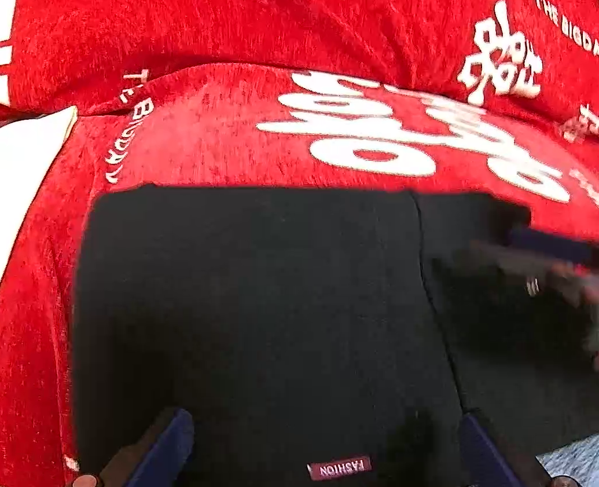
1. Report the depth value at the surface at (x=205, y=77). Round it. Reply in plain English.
The z-distance from the camera to the surface at (x=205, y=77) is 17 inches.
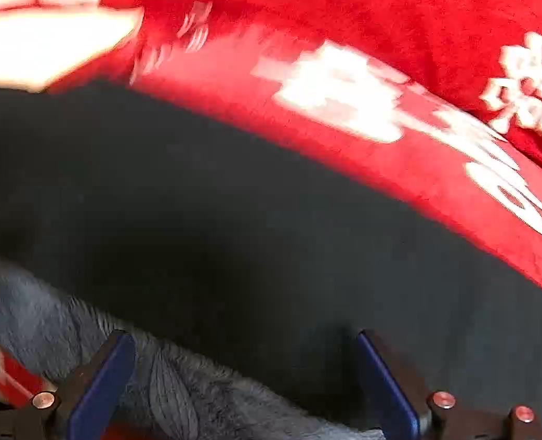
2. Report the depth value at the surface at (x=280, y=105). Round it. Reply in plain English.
The z-distance from the camera to the surface at (x=280, y=105) is 10 inches.
